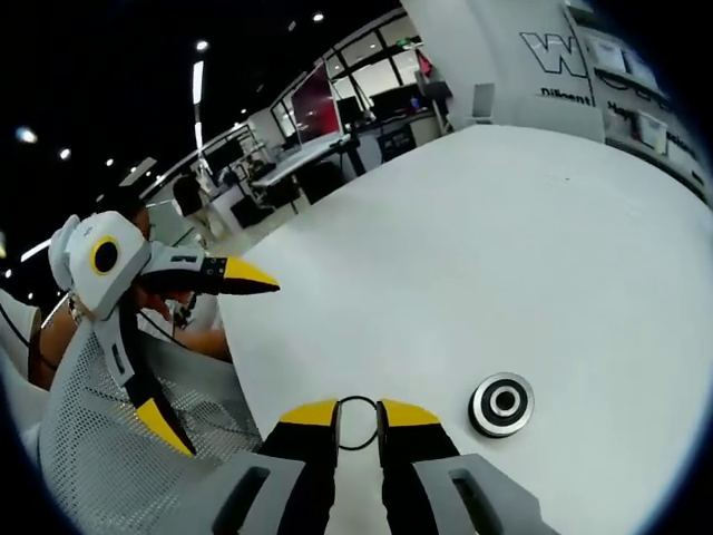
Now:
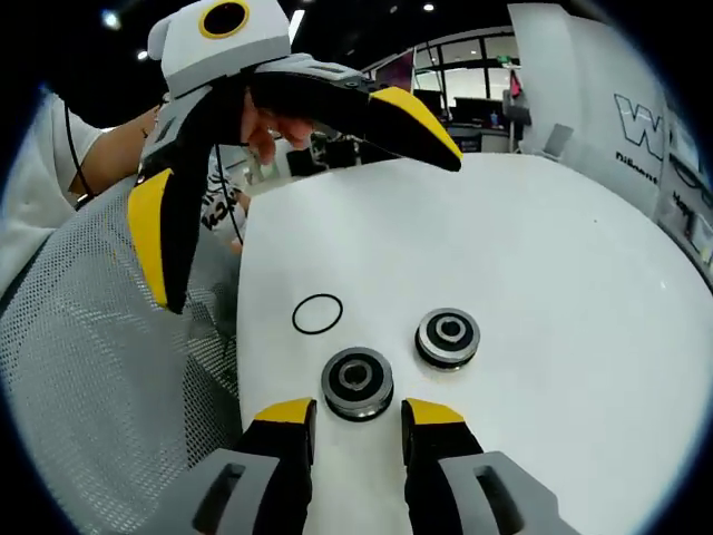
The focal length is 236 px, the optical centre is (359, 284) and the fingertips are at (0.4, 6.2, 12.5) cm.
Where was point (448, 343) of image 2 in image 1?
[503, 417]
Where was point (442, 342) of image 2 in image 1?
[497, 418]
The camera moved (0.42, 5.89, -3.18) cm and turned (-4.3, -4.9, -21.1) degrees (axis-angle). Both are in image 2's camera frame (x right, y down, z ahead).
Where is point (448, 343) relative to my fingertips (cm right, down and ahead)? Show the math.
In image 1: (503, 417)
Lens distortion: too large to triangulate
Depth ≈ 13.4 cm
Right of the camera ≈ 5.4 cm
Down from the camera ≈ 3.6 cm
From the fingertips = (right, down, depth) - fingertips = (5.4, 3.6, 13.4) - (0.4, 6.2, 12.5) = (5.0, -2.6, 0.9) cm
Is that point where the fingertips would close? no
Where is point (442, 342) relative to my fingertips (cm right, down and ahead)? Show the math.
In image 1: (497, 418)
Lens distortion: too large to triangulate
Depth ≈ 13.6 cm
Right of the camera ≈ 5.1 cm
Down from the camera ≈ 3.6 cm
From the fingertips = (right, down, depth) - fingertips = (5.1, 3.6, 13.6) - (0.4, 6.2, 12.5) = (4.7, -2.6, 1.1) cm
Is that point where the fingertips would close? no
